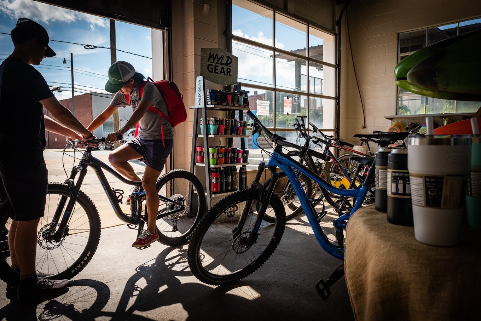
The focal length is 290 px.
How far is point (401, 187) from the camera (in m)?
0.722
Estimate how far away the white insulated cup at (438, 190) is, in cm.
57.0
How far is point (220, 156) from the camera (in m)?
3.426
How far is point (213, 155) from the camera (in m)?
3.379
